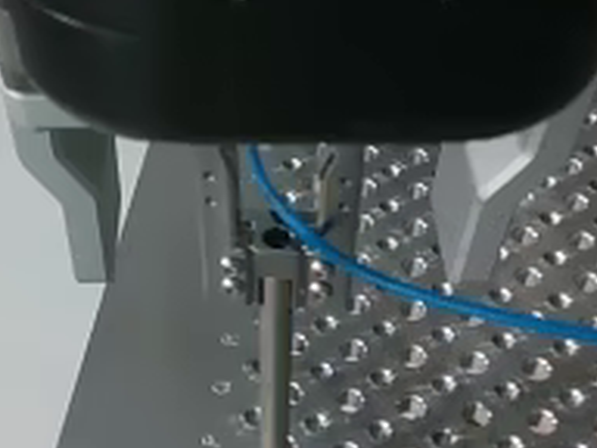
Pixel (424, 259) appears at a camera distance of 35.5 cm.
Pixel (567, 222) appears at a camera distance of 36.9 cm.
The distance from the camera to pixel (464, 318) comes out to 33.9 cm.
